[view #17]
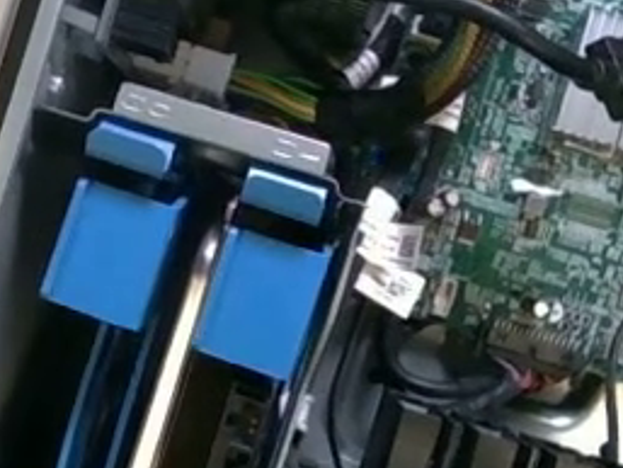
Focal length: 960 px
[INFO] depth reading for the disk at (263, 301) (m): 0.19
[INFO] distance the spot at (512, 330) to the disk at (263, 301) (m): 0.16
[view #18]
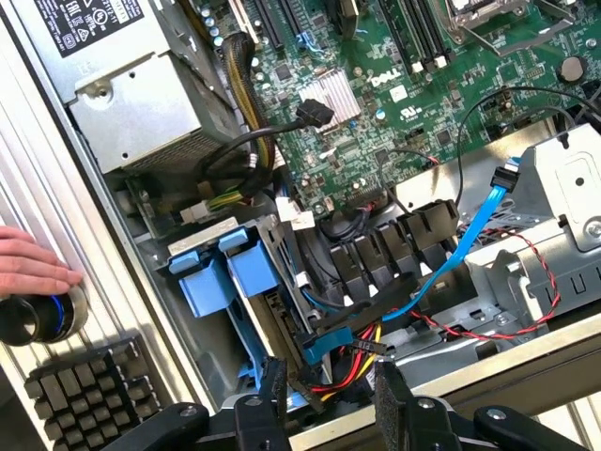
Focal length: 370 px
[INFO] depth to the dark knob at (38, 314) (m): 0.35
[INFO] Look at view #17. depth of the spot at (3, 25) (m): 0.34
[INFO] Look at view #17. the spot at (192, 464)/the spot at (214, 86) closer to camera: spot at (192, 464)
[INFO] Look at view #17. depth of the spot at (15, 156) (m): 0.18
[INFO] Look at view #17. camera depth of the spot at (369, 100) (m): 0.26
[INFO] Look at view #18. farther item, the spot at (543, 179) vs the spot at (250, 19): spot at (250, 19)
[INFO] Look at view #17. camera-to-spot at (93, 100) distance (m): 0.22
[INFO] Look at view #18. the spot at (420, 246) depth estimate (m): 0.27
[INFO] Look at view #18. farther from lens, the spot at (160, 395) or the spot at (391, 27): spot at (160, 395)
